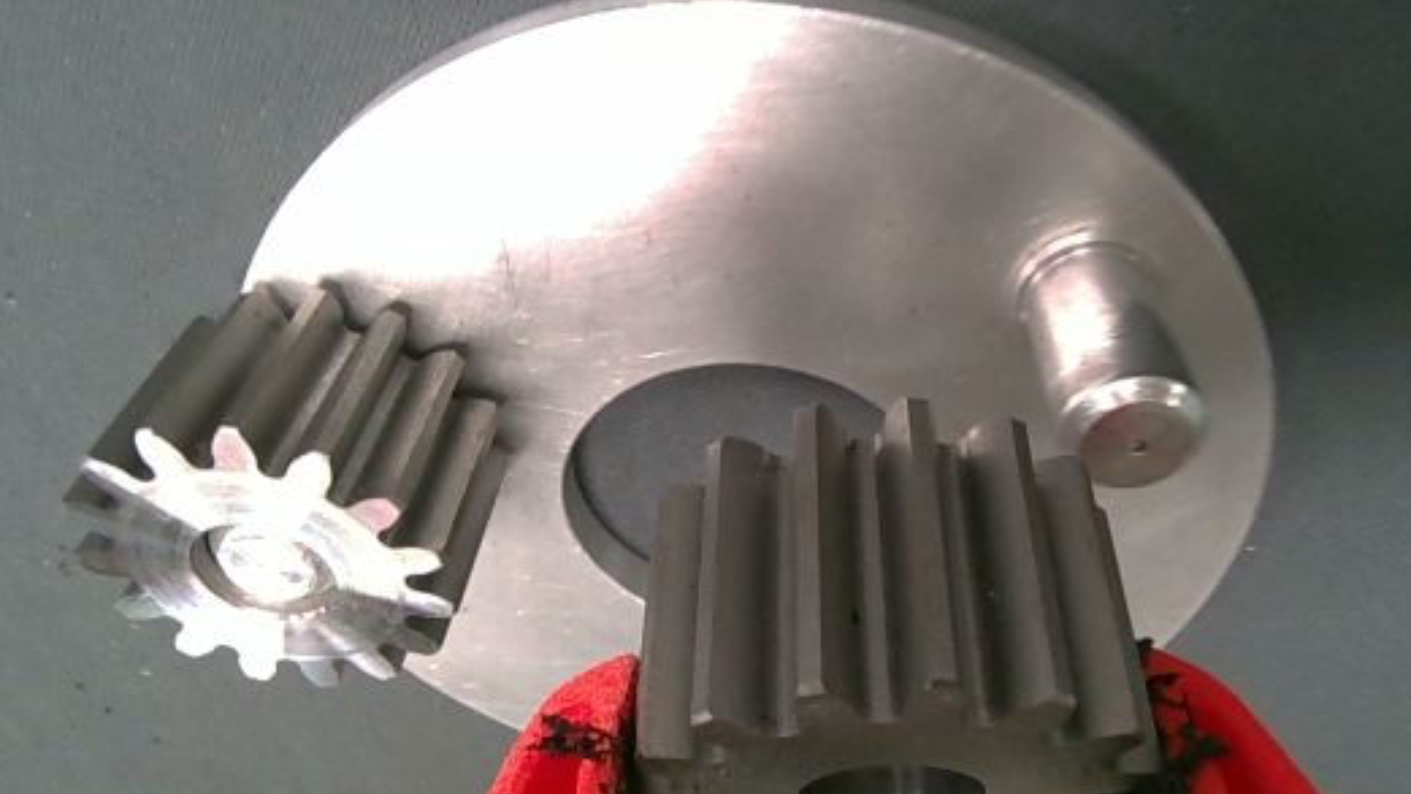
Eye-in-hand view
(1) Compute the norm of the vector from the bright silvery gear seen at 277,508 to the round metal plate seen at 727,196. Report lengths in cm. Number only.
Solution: 5.7
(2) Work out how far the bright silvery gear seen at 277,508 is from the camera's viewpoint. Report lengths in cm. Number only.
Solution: 10.6
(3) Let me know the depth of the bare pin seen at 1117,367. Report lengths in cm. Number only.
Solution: 10.1
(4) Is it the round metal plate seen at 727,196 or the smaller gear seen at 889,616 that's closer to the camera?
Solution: smaller gear
